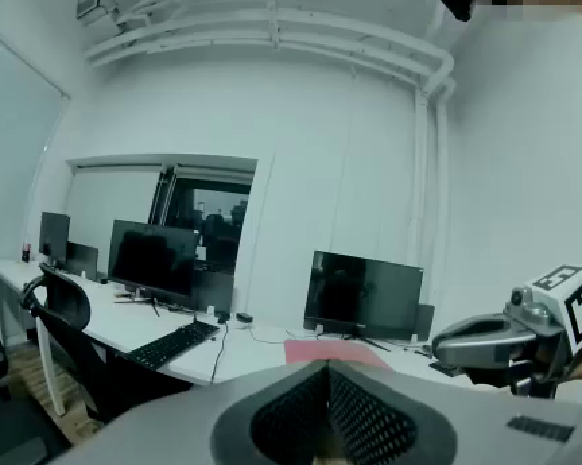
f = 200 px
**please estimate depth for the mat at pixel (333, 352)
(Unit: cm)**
81.8 cm

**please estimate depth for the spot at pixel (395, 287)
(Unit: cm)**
96.9 cm

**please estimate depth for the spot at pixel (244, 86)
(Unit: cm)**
152.4 cm

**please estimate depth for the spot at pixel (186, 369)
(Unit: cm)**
54.1 cm

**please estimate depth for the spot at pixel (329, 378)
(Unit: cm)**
8.9 cm

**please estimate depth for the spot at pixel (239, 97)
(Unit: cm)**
150.1 cm

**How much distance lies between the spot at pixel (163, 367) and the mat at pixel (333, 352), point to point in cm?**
69.1 cm

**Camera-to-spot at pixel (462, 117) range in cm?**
119.1 cm

